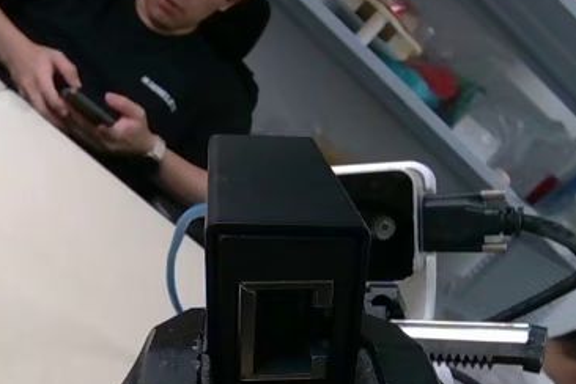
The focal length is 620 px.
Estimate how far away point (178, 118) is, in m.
1.07
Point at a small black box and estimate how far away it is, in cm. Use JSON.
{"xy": [288, 238], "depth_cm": 7.7}
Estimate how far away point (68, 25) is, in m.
1.00
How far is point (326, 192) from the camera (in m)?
0.09
